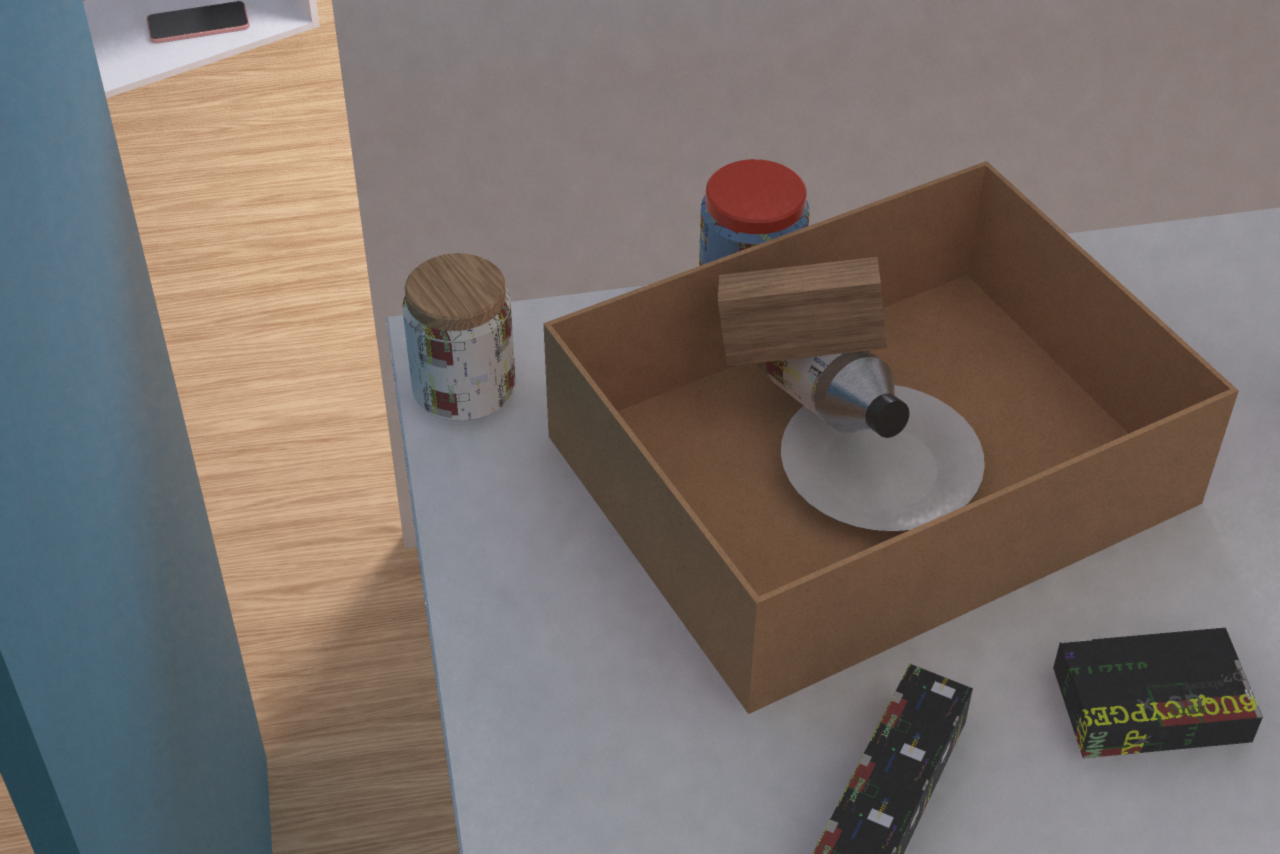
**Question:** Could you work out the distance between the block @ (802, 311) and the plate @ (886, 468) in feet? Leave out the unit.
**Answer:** 0.5

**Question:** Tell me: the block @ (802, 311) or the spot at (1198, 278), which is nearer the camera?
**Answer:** block @ (802, 311)

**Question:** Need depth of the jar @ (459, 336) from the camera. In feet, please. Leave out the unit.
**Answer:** 4.6

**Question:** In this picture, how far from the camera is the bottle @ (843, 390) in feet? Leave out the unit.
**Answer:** 4.6

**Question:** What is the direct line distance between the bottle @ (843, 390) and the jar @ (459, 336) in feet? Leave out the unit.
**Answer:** 0.9

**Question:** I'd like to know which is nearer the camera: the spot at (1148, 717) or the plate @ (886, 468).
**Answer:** spot at (1148, 717)

